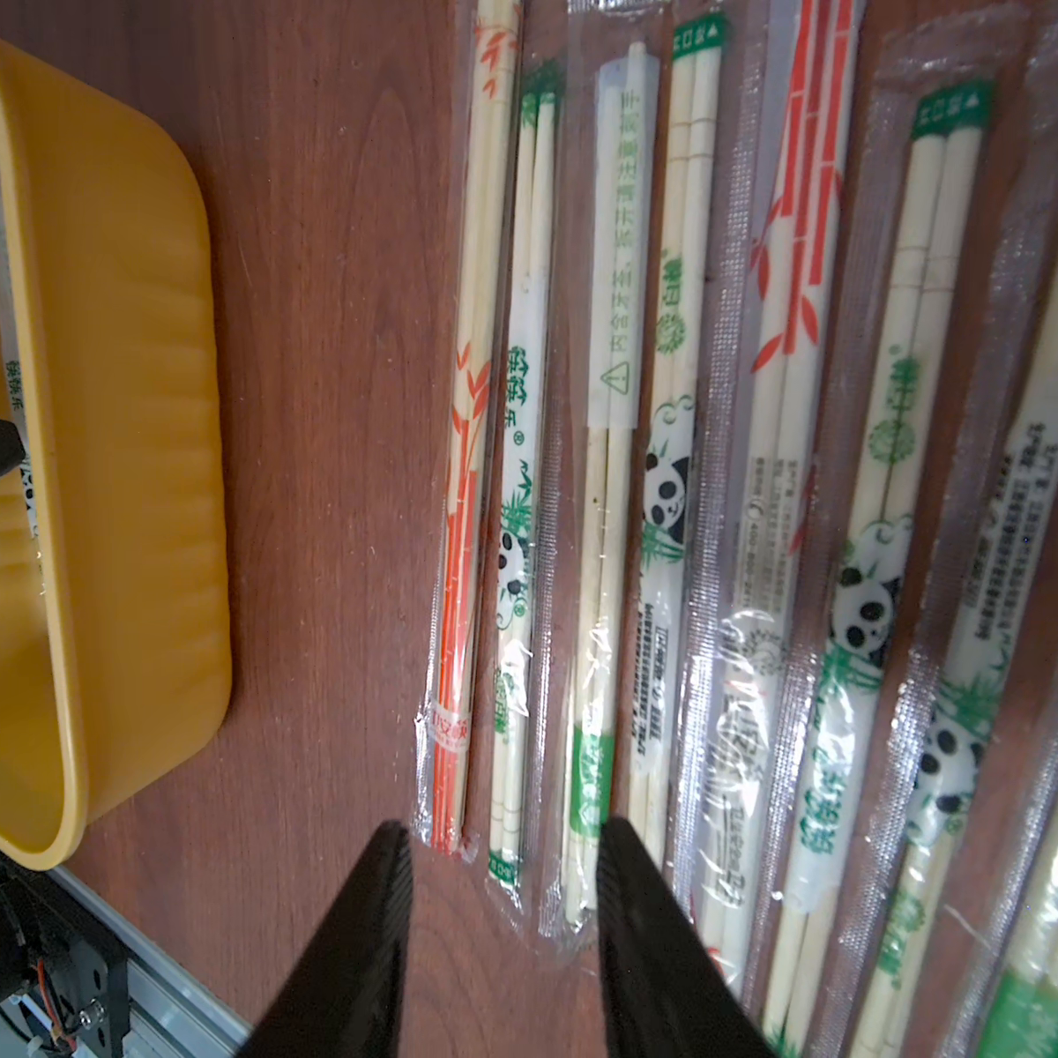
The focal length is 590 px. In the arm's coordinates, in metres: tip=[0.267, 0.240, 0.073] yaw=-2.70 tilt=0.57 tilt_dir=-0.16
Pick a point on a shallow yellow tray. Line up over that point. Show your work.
Shallow yellow tray: pixel (22, 736)
Going straight down, the gripper lands at: (631, 713)
Error right in the picture ~ -0.247 m
Error up in the picture ~ -0.056 m
Picture right, in the arm's axes = (cos(yaw), sin(yaw)) = (cos(-2.70), sin(-2.70)) = (-0.904, -0.427)
Picture up, in the arm's axes = (-sin(yaw), cos(yaw)) = (0.427, -0.904)
Move = error right * picture right + error up * picture up = -0.247 * (-0.904, -0.427) + (-0.056) * (0.427, -0.904) = (0.199, 0.156) m
Target = tip + move = (0.267, 0.240) + (0.199, 0.156) = (0.466, 0.396) m
Length of the move = sqrt(0.199**2 + 0.156**2) = 0.253 m
Lined up before the move (within 0.02 m)? 0.253 >= 0.02, so no
